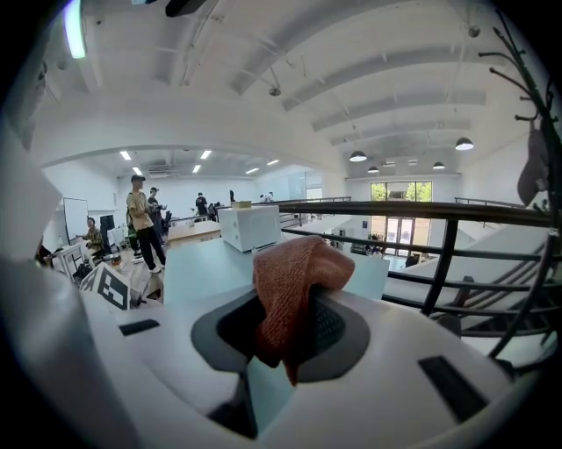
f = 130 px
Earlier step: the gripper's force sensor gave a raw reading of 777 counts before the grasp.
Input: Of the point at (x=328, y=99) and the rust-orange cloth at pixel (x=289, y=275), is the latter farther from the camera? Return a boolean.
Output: False
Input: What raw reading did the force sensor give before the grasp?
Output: The force sensor gave a raw reading of 777 counts.
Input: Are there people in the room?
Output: Yes, there are several people on the left side of the room.
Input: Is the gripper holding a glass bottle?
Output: No, it isn't.
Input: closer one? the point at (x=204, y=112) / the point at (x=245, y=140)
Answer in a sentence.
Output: In this photo, of the point at (x=204, y=112) and the point at (x=245, y=140), the one closer to the camera is the point at (x=204, y=112).
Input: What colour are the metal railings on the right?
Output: The railings are black.
